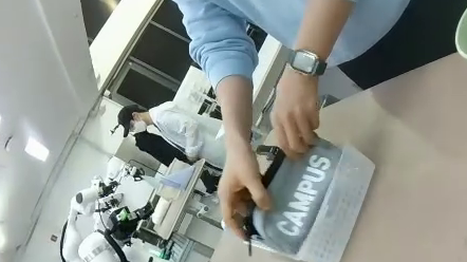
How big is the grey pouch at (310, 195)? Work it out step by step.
Actual size ≈ 19.8 cm
Endpoints: (290, 256), (329, 142)
Size in the image = √((329 - 290)² + (256 - 142)²) = 120 px
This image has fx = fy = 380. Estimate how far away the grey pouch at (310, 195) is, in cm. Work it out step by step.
Distance from the camera = focal length · actual size / size in the image = 380 · 19.8 / 120 = 62.7 cm
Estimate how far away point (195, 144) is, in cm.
268.2
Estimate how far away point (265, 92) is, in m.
2.032
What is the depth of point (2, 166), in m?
3.631
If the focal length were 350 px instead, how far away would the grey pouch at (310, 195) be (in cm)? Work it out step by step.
Distance from the camera = focal length · actual size / size in the image = 350 · 19.8 / 120 = 57.8 cm
